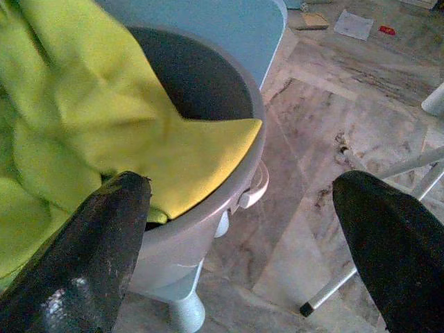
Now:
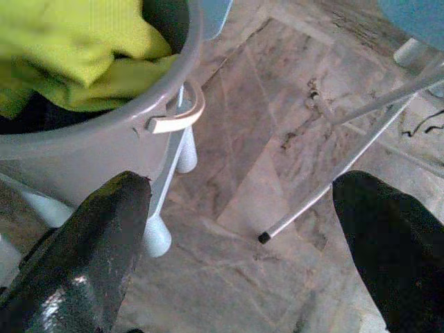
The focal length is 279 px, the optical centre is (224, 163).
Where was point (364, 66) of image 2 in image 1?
[392, 117]
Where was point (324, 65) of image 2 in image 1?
[350, 119]
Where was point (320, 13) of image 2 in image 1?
[340, 71]
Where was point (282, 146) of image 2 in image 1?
[316, 205]
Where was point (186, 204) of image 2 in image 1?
[220, 271]
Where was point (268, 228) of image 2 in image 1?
[310, 298]
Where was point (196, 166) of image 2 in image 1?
[228, 230]
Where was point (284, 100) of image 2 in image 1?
[313, 156]
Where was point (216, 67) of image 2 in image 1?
hidden
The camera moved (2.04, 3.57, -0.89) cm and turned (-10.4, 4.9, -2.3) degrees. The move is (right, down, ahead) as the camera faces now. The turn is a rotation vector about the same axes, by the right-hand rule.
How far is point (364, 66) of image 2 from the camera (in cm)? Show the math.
In image 1: (392, 117)
Lens distortion: small
Corrected for the turn = (392, 117) rotated by (10.4, -4.9, 2.3) degrees = (370, 73)
Parallax in y = 73 - 66 = 7 px, too small to triangulate
Depth by eye ~ 119.5 cm
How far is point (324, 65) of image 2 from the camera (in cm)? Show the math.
In image 1: (350, 119)
Lens distortion: small
Corrected for the turn = (350, 119) rotated by (10.4, -4.9, 2.3) degrees = (330, 72)
Parallax in y = 72 - 65 = 7 px, too small to triangulate
Depth by eye ~ 115.2 cm
